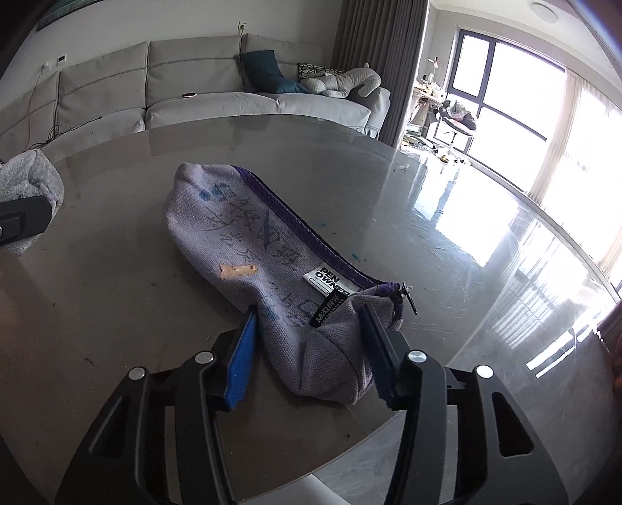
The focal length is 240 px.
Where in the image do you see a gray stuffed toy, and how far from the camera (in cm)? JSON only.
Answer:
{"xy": [342, 82], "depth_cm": 146.3}

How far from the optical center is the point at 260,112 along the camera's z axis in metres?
1.138

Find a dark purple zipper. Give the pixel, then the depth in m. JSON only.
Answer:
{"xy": [296, 225], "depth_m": 0.184}

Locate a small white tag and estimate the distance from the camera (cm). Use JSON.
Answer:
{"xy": [331, 286], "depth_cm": 15.4}

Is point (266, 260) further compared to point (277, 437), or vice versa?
point (266, 260)

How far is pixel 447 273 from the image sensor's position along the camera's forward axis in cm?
19.3

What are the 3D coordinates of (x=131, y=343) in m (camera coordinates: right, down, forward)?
(-0.105, 0.053, 0.105)

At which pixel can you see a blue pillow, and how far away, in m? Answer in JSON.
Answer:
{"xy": [268, 74], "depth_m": 1.356}

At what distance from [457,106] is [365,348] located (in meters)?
3.552

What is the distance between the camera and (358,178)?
315 mm

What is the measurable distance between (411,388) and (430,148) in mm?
3396

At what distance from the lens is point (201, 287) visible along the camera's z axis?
14.5cm

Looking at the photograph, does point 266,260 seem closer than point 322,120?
Yes

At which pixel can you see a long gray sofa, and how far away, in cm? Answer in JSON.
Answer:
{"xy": [194, 86], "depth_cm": 121.7}

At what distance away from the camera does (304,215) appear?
22.5 centimetres

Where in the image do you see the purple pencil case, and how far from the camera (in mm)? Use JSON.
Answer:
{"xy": [253, 264], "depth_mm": 155}

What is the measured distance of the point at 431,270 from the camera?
0.193 m

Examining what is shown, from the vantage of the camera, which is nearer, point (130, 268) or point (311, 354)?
point (311, 354)

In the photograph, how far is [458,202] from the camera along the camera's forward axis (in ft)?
1.095

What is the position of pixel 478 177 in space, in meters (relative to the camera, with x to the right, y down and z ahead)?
(2.152, -0.997, 2.369)

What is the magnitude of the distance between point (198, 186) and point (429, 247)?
0.219 m

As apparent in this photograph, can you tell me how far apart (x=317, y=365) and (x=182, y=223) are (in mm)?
131

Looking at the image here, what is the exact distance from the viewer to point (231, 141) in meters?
0.378
